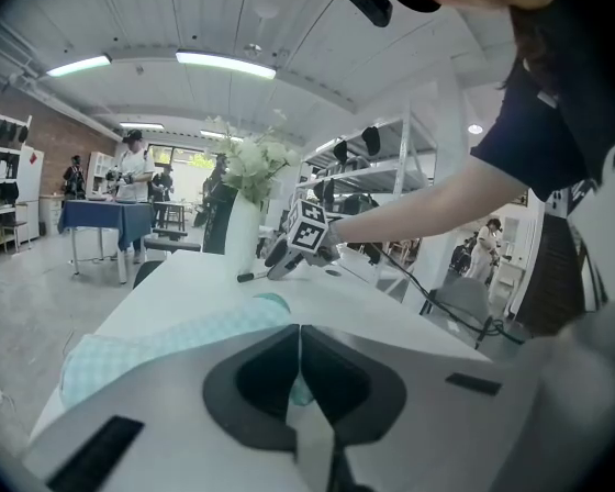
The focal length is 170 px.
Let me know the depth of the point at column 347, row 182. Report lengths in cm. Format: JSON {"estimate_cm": 183.2}
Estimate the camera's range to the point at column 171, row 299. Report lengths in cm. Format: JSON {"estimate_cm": 21.9}
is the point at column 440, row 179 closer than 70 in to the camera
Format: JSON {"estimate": true}
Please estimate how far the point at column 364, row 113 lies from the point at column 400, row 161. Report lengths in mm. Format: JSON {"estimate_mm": 1831}
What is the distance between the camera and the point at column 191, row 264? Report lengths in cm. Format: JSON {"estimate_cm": 36.4}
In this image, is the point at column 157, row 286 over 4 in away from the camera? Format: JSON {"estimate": true}
